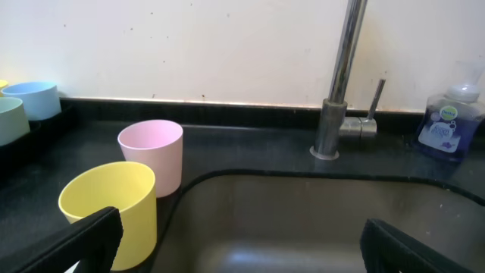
Is the separation between the chrome faucet at [345, 76] and the tool tip below 20 cm? Answer: nope
